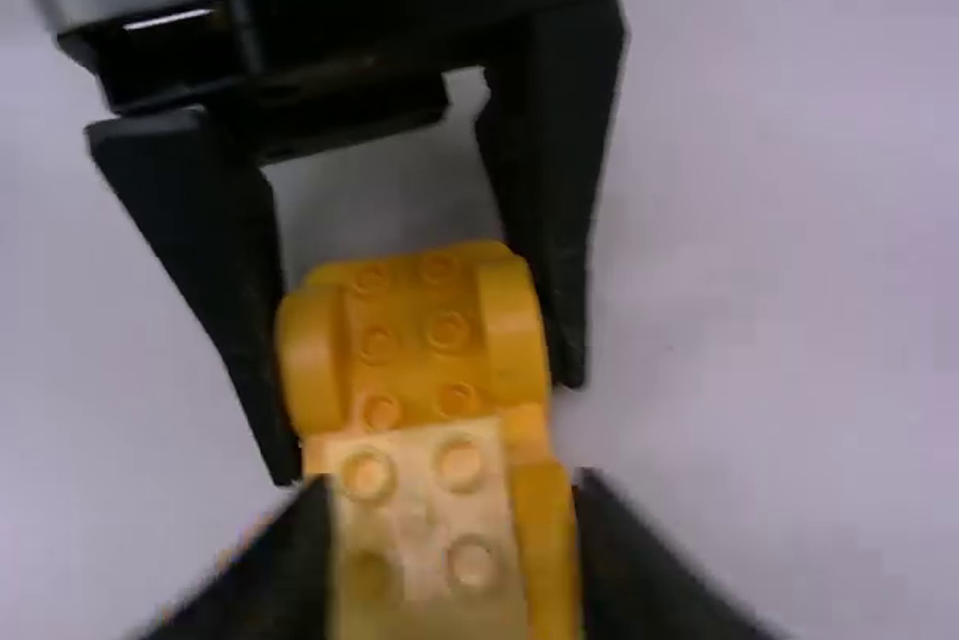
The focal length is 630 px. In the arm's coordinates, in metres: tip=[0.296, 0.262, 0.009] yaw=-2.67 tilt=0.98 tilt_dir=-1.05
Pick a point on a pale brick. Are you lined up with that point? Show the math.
Pale brick: pixel (427, 526)
Going straight down, the gripper lands at: (461, 515)
Offset right in the image ≈ -0.005 m
Offset up in the image ≈ -0.002 m
Image right, in the arm's axes = (cos(yaw), sin(yaw)) = (cos(-2.67), sin(-2.67)) = (-0.891, -0.454)
Image up, in the arm's axes = (-sin(yaw), cos(yaw)) = (0.454, -0.891)
Move = offset right × image right + offset up × image up = -0.005 × (-0.891, -0.454) + (-0.002) × (0.454, -0.891) = (0.004, 0.004) m
New position = tip + move = (0.296, 0.262) + (0.004, 0.004) = (0.300, 0.266) m
Length of the move = √(0.004² + 0.004²) = 0.006 m
Lined up (within 0.02 m)? 0.006 < 0.02, so yes
